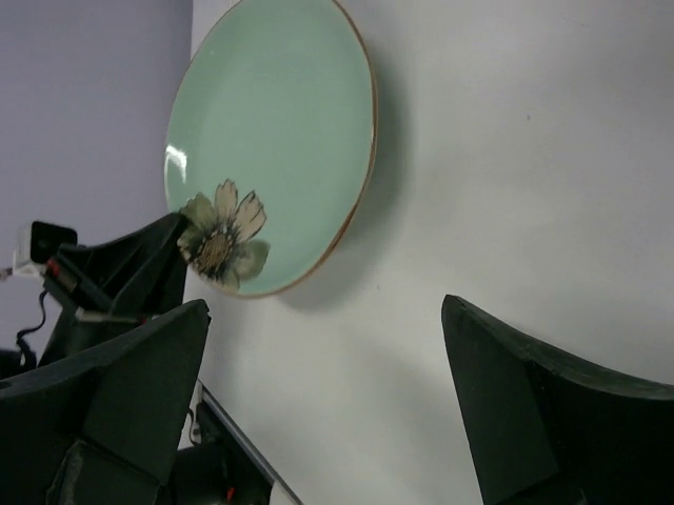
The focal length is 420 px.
What depth does the camera see the plate at? I need it in centimeters. Answer: About 30.2 cm
